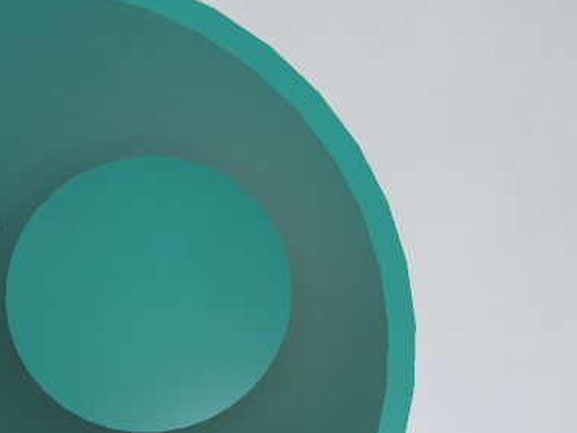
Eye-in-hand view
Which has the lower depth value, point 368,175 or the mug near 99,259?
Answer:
Point 368,175.
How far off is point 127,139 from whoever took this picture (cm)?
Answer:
13.3cm.
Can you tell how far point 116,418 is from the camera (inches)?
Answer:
5.9in.
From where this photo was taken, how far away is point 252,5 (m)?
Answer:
0.164m.
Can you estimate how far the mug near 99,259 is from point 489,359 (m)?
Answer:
0.112m.
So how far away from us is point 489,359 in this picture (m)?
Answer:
0.164m.
